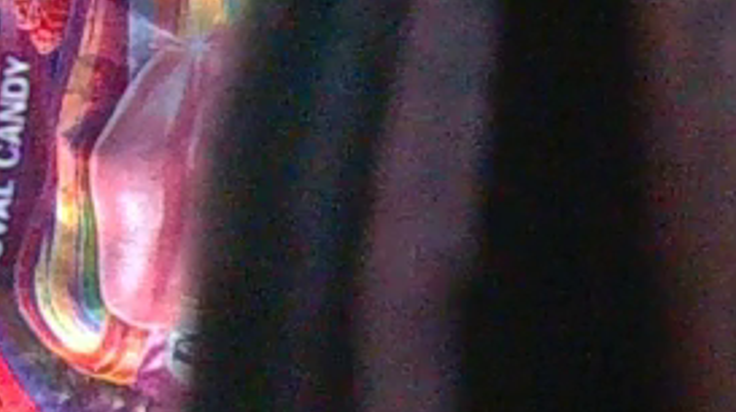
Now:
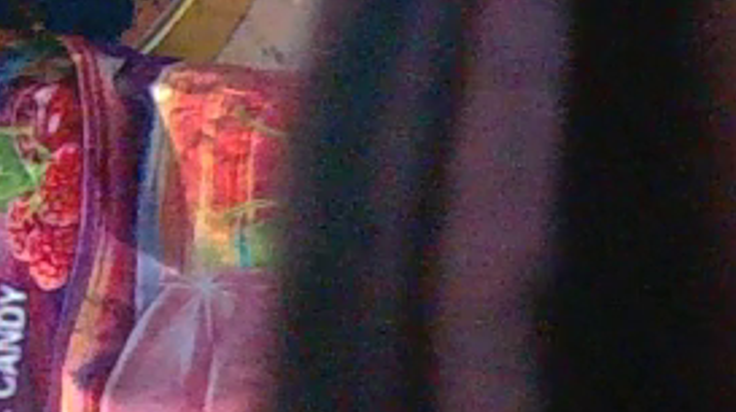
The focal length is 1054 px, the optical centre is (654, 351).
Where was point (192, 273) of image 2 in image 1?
[185, 35]
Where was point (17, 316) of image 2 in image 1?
[21, 87]
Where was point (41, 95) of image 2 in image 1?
out of view
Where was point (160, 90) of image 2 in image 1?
out of view
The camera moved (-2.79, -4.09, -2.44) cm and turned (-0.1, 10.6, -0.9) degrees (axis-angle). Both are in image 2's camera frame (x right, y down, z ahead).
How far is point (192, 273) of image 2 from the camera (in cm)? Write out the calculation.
In image 1: (185, 35)
Lens distortion: small
With the camera's turn undone = (185, 35) rotated by (0.1, -10.6, 0.9) degrees = (-67, -11)
Parallax in y = -11 - 273 = -284 px
Pixels from centre = -11 - 351 = -362 px
Depth = (focal length * move down - pixels from centre * move ahead) / parallax = (1054 * (-4.09) - (-362) * (-2.44)) / (-284) = (-4310.86 - 883.28) / (-284) = -5194.14 / (-284) = 18.3 cm
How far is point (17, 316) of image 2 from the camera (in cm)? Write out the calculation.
In image 1: (21, 87)
Lens distortion: too large to triangulate
Depth by eye: about 17.6 cm
